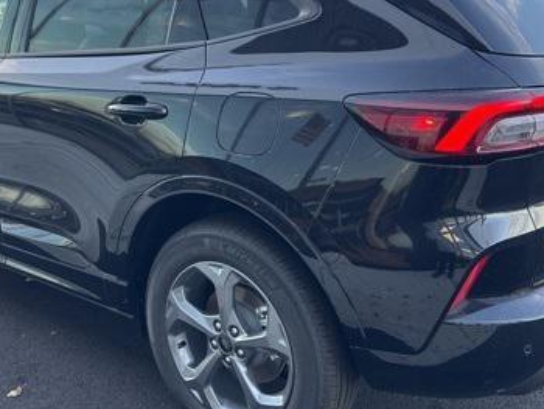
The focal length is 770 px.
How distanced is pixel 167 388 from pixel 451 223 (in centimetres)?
148

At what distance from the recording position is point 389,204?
2.10 metres

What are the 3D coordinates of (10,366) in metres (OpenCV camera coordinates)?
(-1.11, 0.68, 3.26)

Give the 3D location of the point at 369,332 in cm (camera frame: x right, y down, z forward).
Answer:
(28, 36, 225)

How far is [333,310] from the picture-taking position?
234cm

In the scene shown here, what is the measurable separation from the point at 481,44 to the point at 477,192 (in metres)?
0.41

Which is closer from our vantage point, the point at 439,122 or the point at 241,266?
the point at 439,122

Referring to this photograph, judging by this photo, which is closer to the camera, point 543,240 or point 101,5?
point 543,240

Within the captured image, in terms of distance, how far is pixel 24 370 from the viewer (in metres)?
3.22

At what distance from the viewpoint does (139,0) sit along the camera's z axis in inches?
108

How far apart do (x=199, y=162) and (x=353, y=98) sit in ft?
1.86

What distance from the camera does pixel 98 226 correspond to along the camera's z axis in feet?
9.37

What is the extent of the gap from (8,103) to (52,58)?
0.92 feet

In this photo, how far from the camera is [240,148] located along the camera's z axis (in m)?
2.33

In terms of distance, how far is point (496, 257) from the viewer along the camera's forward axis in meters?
2.11

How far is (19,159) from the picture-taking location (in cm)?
308

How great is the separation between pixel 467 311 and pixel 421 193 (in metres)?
0.36

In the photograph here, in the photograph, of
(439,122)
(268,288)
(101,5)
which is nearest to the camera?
(439,122)

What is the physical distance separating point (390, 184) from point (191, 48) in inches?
34.3

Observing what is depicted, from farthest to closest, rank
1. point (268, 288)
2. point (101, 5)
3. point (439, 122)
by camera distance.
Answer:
point (101, 5) > point (268, 288) > point (439, 122)

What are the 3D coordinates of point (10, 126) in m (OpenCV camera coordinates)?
(-1.07, -0.32, 3.06)

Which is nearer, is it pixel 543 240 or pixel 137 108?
pixel 543 240

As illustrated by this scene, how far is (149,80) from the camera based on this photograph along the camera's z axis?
2577 millimetres
